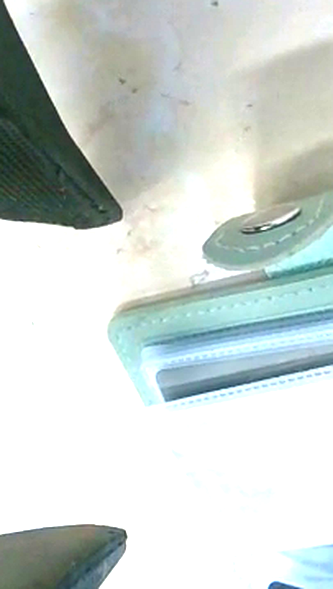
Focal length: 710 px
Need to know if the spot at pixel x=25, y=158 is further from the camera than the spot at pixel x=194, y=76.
no

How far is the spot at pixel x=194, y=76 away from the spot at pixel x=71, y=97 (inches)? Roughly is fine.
1

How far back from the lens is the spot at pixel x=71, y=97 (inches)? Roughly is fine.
6

